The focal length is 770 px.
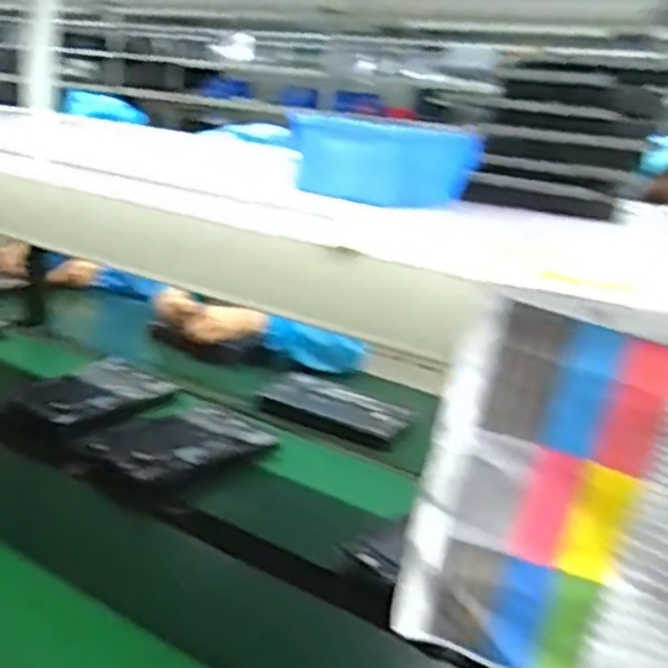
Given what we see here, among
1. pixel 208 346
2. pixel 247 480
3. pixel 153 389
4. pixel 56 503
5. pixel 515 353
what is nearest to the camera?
pixel 515 353

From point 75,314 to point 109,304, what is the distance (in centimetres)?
10.1

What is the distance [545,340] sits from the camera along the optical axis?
0.376m

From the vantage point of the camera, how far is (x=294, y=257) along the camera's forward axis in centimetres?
44.7

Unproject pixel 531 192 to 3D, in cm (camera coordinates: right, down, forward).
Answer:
(19.0, -13.7, 75.0)

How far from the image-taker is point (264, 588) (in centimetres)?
86.6

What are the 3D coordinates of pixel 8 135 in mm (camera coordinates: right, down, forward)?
(-597, -364, 1374)

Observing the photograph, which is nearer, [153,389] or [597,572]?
[597,572]

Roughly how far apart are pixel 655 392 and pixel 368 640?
20.51 inches

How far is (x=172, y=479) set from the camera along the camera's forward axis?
1108 mm

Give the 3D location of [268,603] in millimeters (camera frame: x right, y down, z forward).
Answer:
(-72, 294, 846)

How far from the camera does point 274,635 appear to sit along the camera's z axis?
2.659 feet

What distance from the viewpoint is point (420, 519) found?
0.416 m

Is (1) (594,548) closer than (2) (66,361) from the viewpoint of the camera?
Yes

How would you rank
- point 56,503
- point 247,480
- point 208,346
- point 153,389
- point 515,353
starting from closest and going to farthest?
point 515,353 → point 56,503 → point 247,480 → point 153,389 → point 208,346

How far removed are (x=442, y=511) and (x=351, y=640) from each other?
0.435 meters

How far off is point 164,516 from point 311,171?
54.6 cm

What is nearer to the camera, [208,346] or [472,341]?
[472,341]

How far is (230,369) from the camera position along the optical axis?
171.6cm

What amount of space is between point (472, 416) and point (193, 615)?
57.6 cm

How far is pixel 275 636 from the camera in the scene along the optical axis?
0.809 m

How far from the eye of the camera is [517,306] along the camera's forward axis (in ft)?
1.231

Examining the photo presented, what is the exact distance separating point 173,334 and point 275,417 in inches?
17.17
